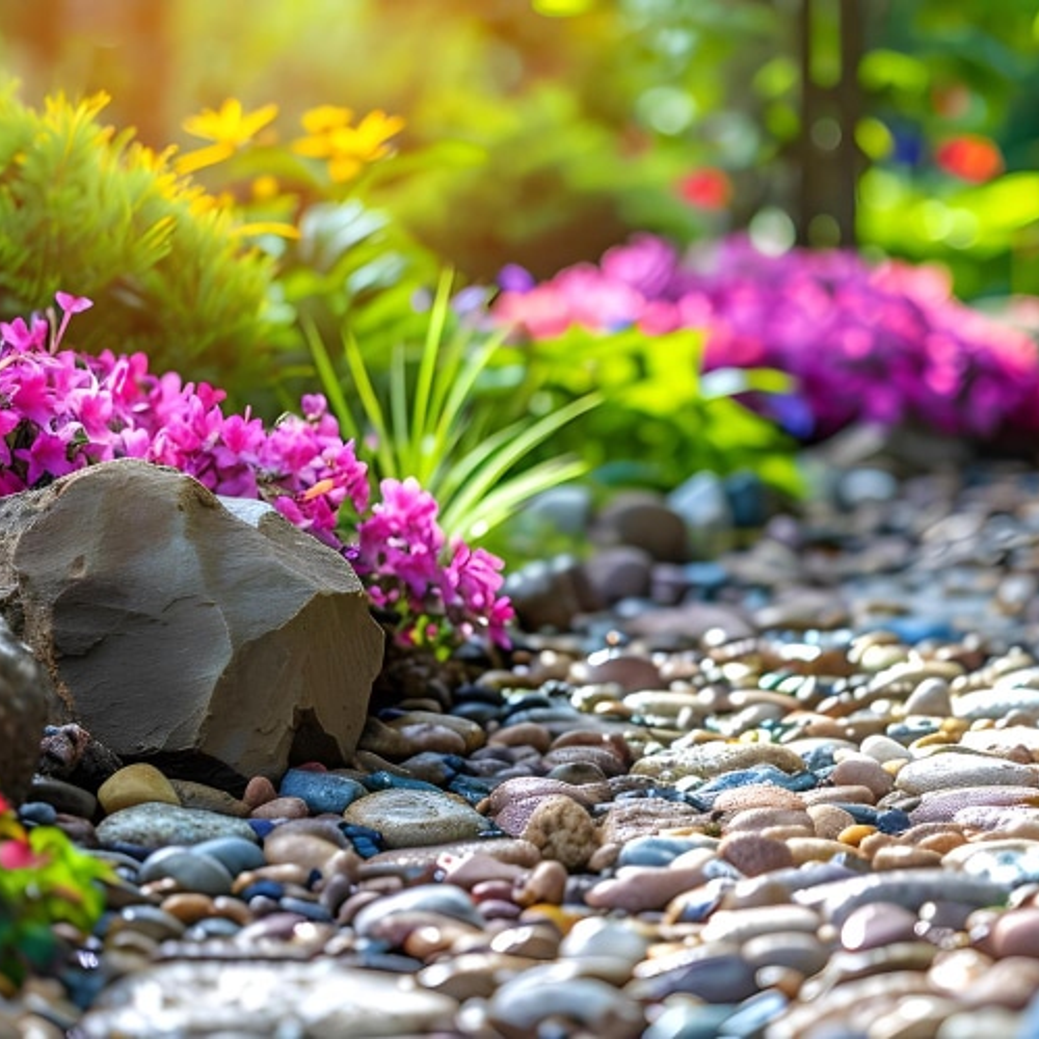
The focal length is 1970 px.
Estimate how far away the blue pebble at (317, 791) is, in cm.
301.2
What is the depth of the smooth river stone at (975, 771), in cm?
317.6
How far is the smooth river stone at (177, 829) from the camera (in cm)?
271.9
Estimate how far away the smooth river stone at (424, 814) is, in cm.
290.8
